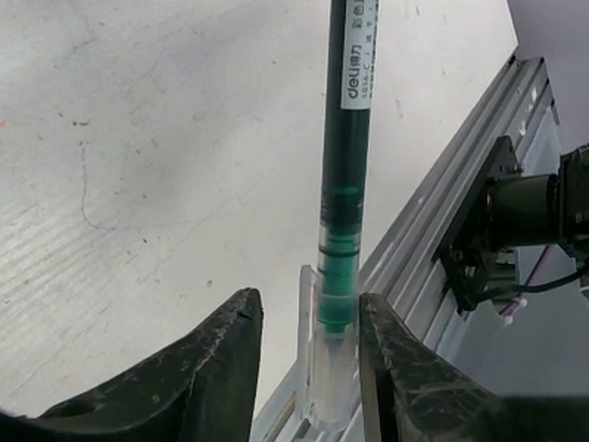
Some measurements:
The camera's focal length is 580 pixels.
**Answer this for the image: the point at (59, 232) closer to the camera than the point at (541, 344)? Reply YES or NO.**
YES.

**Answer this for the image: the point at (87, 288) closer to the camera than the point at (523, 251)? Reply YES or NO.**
YES.

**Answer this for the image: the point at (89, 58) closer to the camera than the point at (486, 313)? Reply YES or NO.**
YES.

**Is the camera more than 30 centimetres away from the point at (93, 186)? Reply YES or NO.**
NO.

